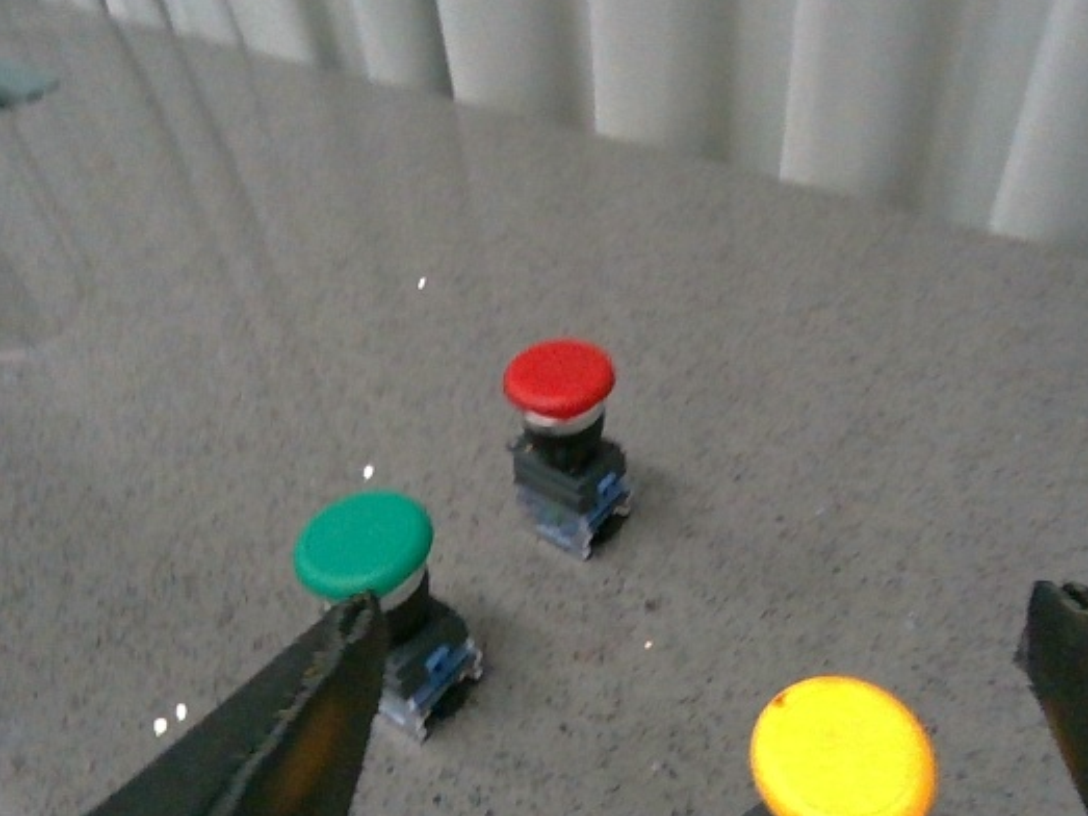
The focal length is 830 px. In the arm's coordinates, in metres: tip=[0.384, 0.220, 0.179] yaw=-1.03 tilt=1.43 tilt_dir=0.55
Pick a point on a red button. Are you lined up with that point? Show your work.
Red button: at (558, 377)
Where the gripper would land if lowered straight down: below the picture
Gap right in the picture ~ -0.032 m
Gap up in the picture ~ 0.165 m
Picture right, in the arm's axes = (cos(yaw), sin(yaw)) = (cos(-1.03), sin(-1.03)) = (0.515, -0.857)
Picture up, in the arm's axes = (-sin(yaw), cos(yaw)) = (0.857, 0.515)
Move = gap right * picture right + gap up * picture up = -0.032 * (0.515, -0.857) + 0.165 * (0.857, 0.515) = (0.125, 0.112) m
New position = tip + move = (0.384, 0.220) + (0.125, 0.112) = (0.509, 0.332) m
Distance to move = sqrt(0.125**2 + 0.112**2) = 0.168 m
Lined up (within 0.02 m)? 0.168 >= 0.02, so no
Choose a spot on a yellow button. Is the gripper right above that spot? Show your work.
Yellow button: at (841, 752)
Where the gripper would land if lowered straight down: below the picture
Gap right in the picture ~ 0.037 m
Gap up in the picture ~ 0.032 m
Picture right, in the arm's axes = (cos(yaw), sin(yaw)) = (cos(-1.03), sin(-1.03)) = (0.515, -0.857)
Picture up, in the arm's axes = (-sin(yaw), cos(yaw)) = (0.857, 0.515)
Move = gap right * picture right + gap up * picture up = 0.037 * (0.515, -0.857) + 0.032 * (0.857, 0.515) = (0.046, -0.015) m
New position = tip + move = (0.384, 0.220) + (0.046, -0.015) = (0.430, 0.205) m
Distance to move = sqrt(0.046**2 + (-0.015)**2) = 0.048 m
Lined up (within 0.02 m)? 0.048 >= 0.02, so no
